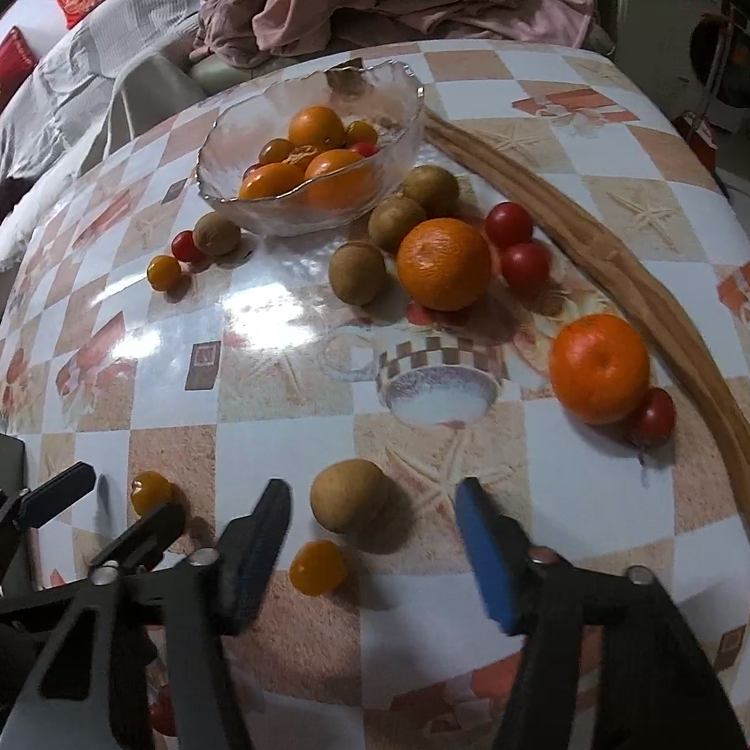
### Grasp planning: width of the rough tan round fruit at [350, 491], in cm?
2.8 centimetres

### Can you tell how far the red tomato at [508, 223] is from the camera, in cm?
12.9 centimetres

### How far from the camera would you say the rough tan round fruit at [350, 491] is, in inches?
4.5 inches

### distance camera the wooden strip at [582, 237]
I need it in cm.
12.8 centimetres

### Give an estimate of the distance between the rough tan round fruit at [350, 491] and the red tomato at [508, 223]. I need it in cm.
12.2 centimetres

